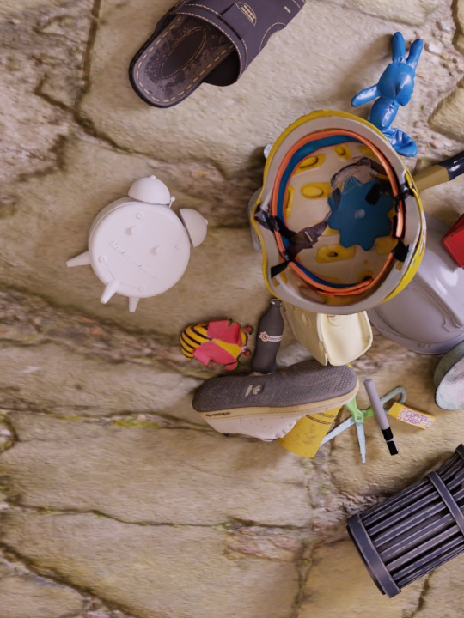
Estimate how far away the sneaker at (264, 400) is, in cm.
110.4
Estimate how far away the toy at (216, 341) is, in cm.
110.1
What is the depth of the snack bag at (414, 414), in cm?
124.8
